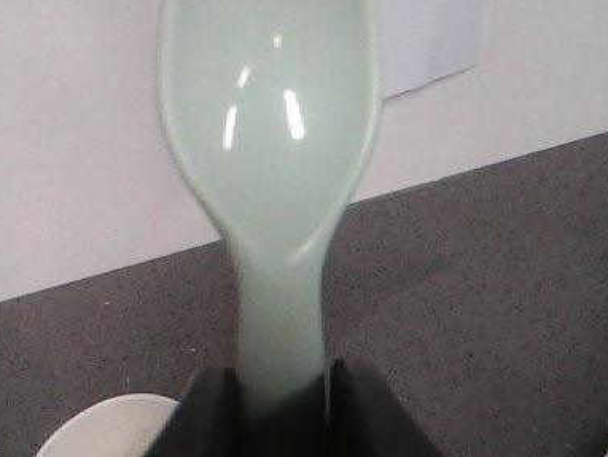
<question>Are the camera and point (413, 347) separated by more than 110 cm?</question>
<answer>Nope</answer>
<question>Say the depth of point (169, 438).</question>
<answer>The depth is 9.3 cm.</answer>
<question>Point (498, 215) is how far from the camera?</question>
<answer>Roughly 64.8 cm.</answer>
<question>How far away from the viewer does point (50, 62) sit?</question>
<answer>Roughly 51.9 cm from the viewpoint.</answer>
